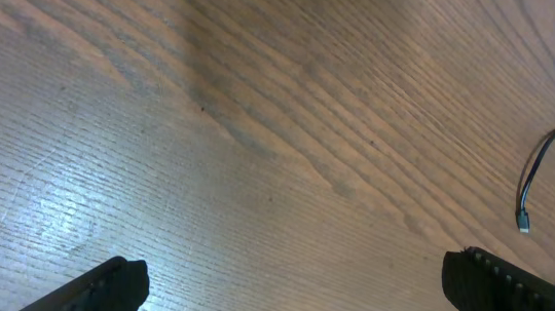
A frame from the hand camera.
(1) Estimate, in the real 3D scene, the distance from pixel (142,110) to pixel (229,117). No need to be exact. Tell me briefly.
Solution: Somewhere around 55 mm.
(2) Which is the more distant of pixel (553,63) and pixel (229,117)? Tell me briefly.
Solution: Farther: pixel (553,63)
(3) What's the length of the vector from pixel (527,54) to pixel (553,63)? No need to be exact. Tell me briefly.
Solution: ~37 mm
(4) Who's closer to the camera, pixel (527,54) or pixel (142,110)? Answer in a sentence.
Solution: Pixel (142,110) is closer to the camera.
